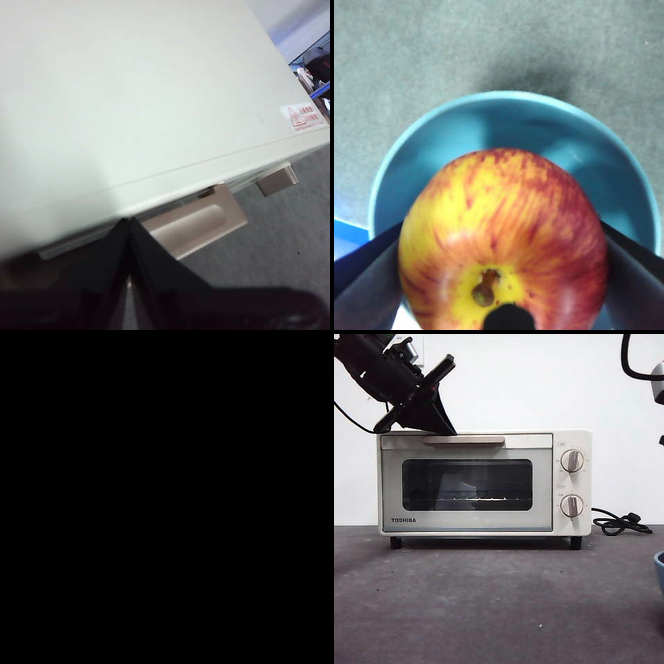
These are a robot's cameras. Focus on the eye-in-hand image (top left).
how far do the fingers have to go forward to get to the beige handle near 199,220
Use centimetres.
4.4 cm
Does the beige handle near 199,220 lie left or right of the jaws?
right
